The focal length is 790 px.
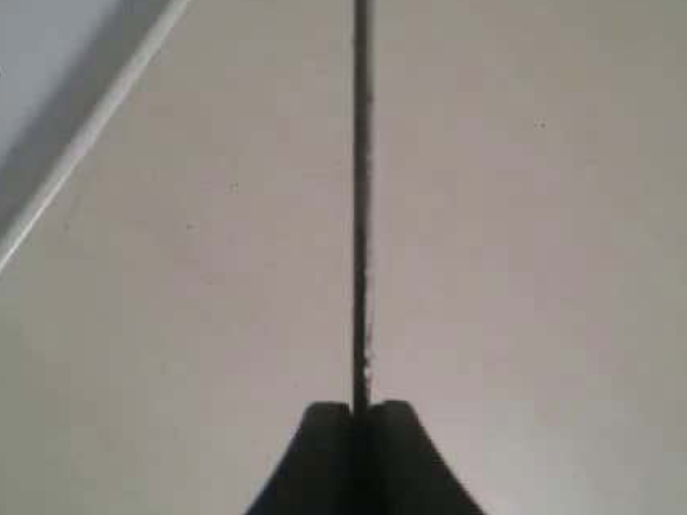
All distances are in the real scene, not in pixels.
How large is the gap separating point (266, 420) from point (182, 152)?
0.412ft

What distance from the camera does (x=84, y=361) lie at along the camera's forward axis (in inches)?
12.26

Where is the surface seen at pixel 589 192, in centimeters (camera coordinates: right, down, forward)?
(14.3, -3.8, 45.8)

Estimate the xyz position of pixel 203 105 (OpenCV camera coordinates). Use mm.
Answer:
(-58, -63, 326)

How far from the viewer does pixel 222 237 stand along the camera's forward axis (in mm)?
337

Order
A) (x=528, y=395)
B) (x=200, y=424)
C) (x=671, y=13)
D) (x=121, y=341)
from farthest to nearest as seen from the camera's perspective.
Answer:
(x=671, y=13) → (x=528, y=395) → (x=200, y=424) → (x=121, y=341)

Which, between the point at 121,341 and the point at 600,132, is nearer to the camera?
the point at 121,341

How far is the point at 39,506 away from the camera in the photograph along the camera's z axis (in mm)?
308

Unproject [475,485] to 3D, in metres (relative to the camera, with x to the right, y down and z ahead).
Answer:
(0.072, 0.124, 0.435)

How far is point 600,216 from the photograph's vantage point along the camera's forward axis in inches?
18.32

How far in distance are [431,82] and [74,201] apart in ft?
0.594

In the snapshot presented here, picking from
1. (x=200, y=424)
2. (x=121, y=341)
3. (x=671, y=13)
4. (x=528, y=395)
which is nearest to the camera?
(x=121, y=341)

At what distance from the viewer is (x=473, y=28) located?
399 mm

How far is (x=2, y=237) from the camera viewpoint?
0.283 m

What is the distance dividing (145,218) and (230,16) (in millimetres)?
91

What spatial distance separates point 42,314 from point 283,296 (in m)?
0.103

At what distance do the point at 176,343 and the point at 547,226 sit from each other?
0.726ft

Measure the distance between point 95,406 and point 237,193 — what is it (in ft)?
0.337

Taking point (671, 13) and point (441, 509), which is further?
point (671, 13)

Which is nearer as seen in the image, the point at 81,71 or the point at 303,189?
the point at 81,71

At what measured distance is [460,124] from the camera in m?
0.401

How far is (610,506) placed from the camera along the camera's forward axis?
0.501 meters

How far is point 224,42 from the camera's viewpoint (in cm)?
32.8
